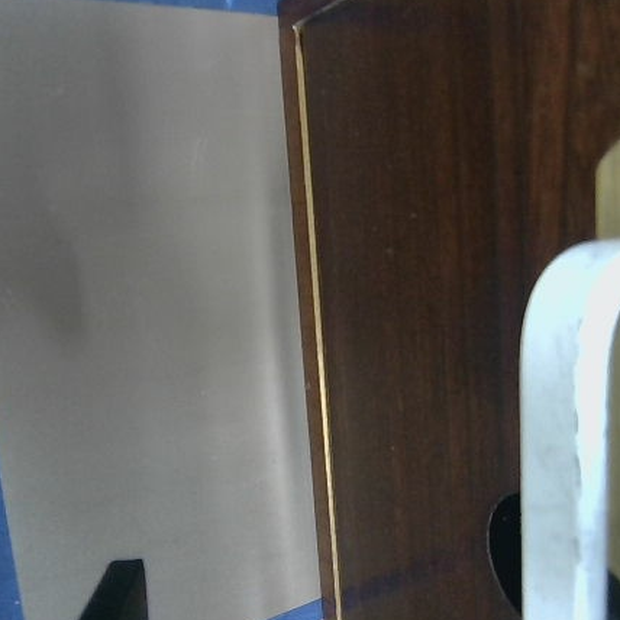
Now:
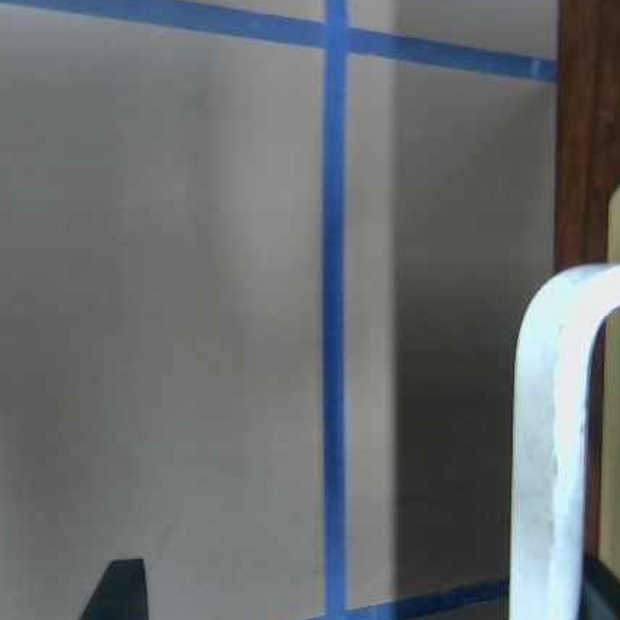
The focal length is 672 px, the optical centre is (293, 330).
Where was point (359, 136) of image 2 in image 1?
out of view
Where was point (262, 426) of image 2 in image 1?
out of view
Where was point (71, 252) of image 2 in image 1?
out of view
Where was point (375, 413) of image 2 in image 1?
[47, 466]
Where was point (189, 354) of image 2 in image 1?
out of view
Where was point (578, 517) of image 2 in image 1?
moved
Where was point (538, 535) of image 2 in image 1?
moved
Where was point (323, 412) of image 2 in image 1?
out of view
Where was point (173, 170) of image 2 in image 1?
out of view
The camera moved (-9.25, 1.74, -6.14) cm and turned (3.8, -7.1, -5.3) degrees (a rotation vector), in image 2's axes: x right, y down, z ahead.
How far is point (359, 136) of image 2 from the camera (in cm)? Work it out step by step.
In image 1: out of view, so can't triangulate
Depth ≈ 27.5 cm
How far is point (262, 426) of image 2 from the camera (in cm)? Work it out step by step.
In image 1: out of view, so can't triangulate
Depth ≈ 26.7 cm
